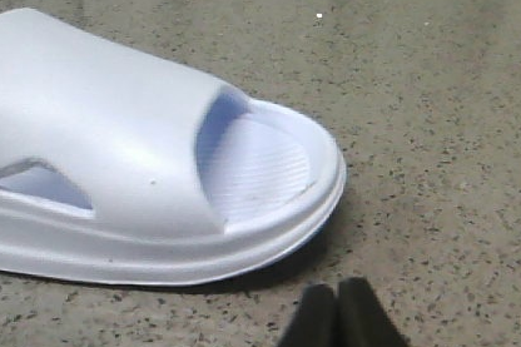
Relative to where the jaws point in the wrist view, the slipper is 0.2 in up.
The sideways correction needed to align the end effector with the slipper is 2.6 in left.
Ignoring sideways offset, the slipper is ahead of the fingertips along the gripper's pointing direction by 2.7 in.
